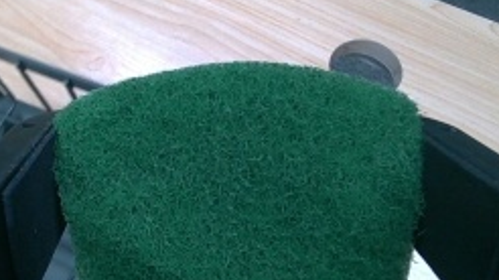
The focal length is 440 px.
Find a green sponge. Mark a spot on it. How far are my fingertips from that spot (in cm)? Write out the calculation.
Where the fingertips would meet: at (228, 149), depth ≈ 11.2 cm
Green sponge: at (238, 167), depth ≈ 8.0 cm
Ahead = object depth - fingertip depth = 8.0 - 11.2 = -3.2 cm
Right of the fingertips ≈ -0.1 cm
Down from the fingertips ≈ 0.1 cm
Straight-line distance = sqrt(ahead^2 + right^2 + down^2) = sqrt((-3.2)^2 + (-0.1)^2 + 0.1^2) = 3.2 cm
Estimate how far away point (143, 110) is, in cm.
8.2
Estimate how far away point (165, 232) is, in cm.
7.9
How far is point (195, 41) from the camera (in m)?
0.330
